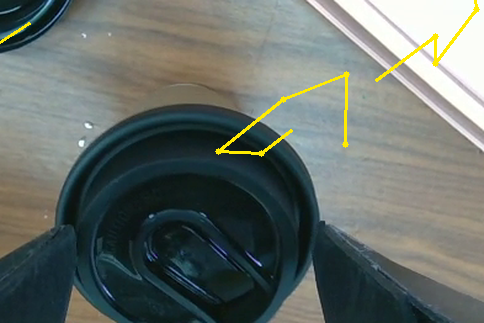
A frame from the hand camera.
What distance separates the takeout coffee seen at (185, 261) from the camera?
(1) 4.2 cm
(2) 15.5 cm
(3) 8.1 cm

(2) 15.5 cm

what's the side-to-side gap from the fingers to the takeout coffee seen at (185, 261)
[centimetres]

Left: 0.2 cm

